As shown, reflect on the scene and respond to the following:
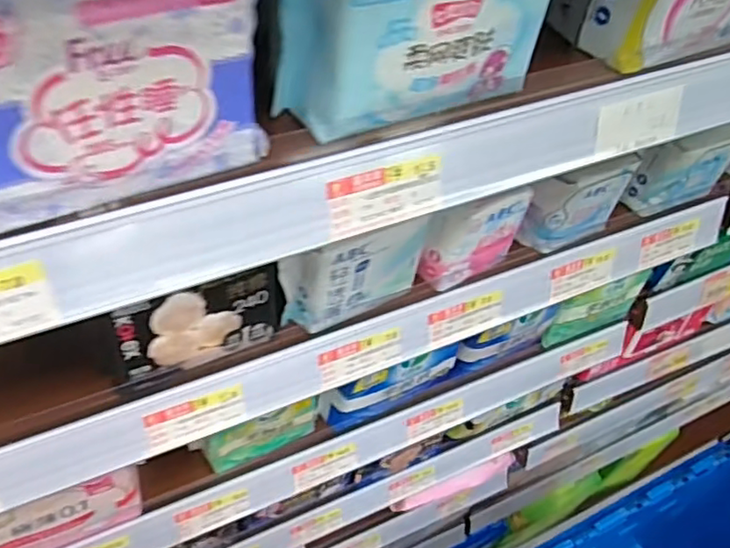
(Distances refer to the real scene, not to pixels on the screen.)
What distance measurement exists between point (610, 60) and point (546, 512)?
122.0 cm

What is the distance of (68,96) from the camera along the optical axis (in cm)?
21.8

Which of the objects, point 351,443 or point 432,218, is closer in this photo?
point 432,218

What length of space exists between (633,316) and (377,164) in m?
0.499

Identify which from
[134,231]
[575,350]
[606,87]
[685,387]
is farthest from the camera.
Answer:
[685,387]

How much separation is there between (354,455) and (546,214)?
10.72 inches

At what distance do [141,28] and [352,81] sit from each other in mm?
93

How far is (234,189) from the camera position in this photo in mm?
282

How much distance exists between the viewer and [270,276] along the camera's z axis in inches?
14.04

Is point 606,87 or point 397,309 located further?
point 397,309

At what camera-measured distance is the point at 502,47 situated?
310mm

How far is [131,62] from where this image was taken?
22.4cm

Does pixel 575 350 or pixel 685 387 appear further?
pixel 685 387

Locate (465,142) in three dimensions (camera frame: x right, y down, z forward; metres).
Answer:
(0.048, -0.064, 0.333)

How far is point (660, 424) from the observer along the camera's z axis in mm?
1417

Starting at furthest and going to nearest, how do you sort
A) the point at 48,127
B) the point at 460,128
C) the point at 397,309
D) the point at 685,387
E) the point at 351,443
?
1. the point at 685,387
2. the point at 351,443
3. the point at 397,309
4. the point at 460,128
5. the point at 48,127

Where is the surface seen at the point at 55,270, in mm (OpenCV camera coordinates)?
(-128, -1, 249)

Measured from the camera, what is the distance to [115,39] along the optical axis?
8.54 inches

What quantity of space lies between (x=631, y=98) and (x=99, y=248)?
0.977 feet

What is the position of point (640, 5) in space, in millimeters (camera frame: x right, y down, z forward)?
(139, -136, 359)

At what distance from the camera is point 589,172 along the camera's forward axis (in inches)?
17.69

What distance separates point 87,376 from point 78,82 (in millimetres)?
241

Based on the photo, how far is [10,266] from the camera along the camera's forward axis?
239 millimetres
